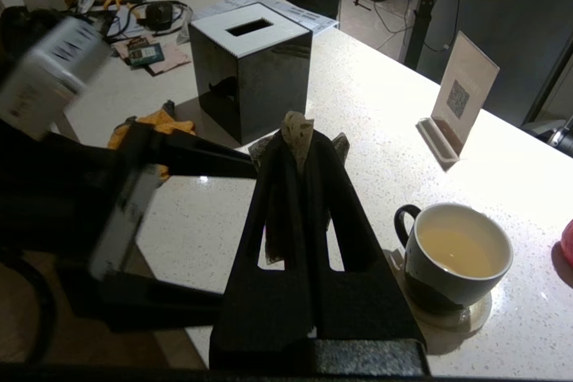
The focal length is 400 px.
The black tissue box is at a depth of 568 mm.
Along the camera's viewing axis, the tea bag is 118 mm out.
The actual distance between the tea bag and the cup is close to 314 mm.
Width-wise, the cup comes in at 104 mm.
